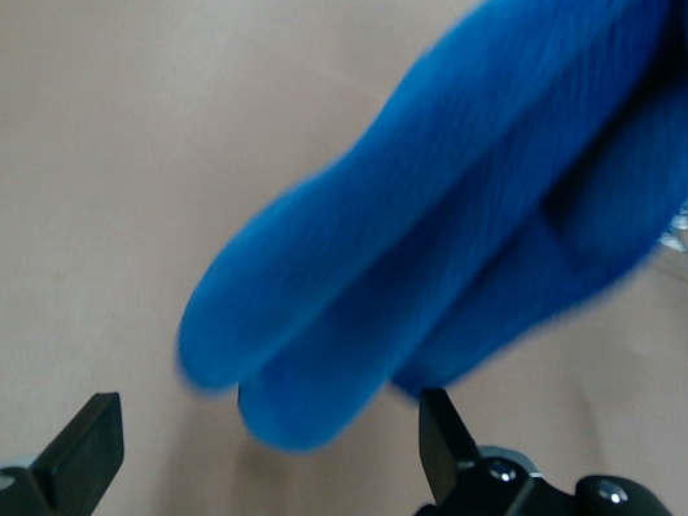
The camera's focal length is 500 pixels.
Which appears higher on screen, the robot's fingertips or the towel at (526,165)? the towel at (526,165)
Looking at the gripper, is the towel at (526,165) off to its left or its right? right
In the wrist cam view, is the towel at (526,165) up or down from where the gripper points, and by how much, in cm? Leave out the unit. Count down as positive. -7.7
